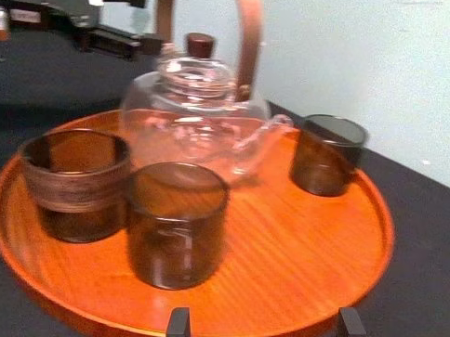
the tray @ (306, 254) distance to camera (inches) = 11.3
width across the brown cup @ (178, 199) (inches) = 2.2
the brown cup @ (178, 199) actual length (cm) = 8.5
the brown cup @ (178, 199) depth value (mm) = 269
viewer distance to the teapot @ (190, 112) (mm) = 301
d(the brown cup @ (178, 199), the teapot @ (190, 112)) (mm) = 79
